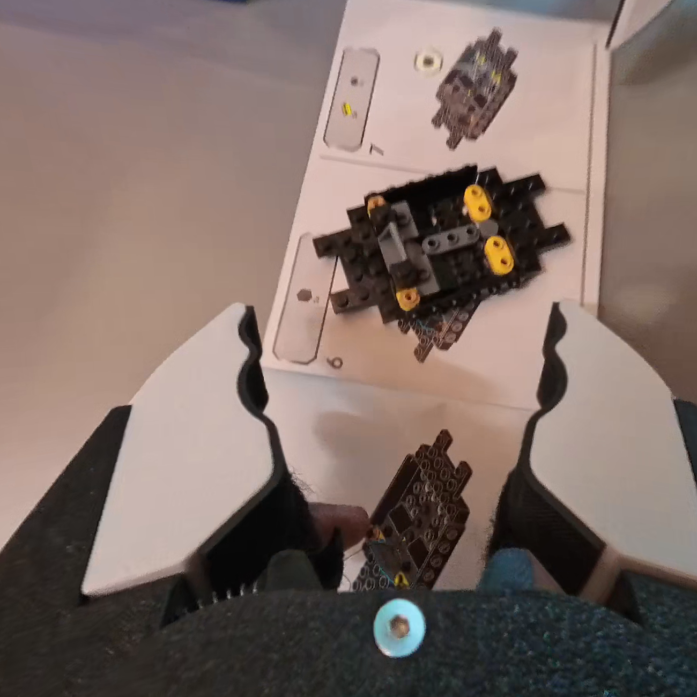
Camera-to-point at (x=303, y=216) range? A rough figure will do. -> 0.18 metres
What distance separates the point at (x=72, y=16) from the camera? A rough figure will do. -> 0.22 metres
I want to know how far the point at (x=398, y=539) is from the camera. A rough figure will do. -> 0.15 metres
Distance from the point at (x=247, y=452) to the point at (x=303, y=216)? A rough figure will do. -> 0.13 metres
